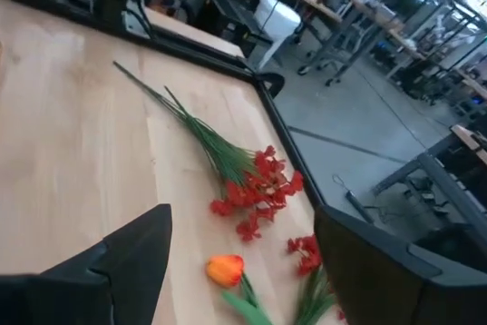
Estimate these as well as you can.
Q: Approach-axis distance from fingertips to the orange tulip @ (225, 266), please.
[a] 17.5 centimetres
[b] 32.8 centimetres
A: [a] 17.5 centimetres
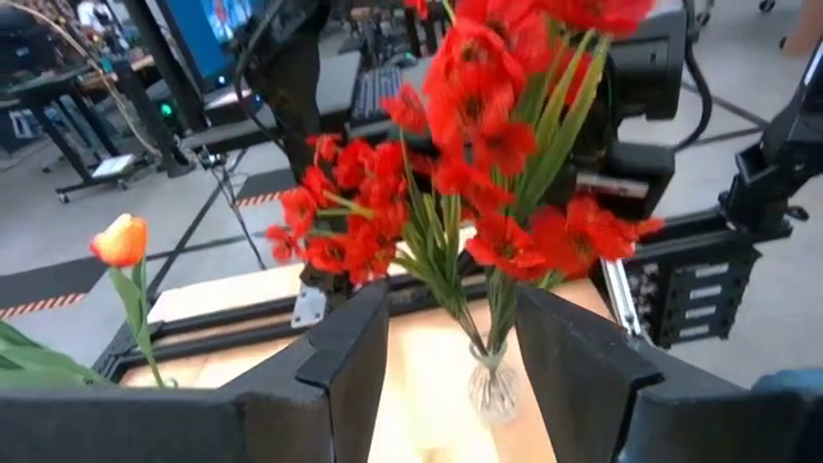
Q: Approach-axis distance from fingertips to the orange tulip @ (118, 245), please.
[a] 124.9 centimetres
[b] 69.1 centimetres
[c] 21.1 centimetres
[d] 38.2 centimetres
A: [c] 21.1 centimetres
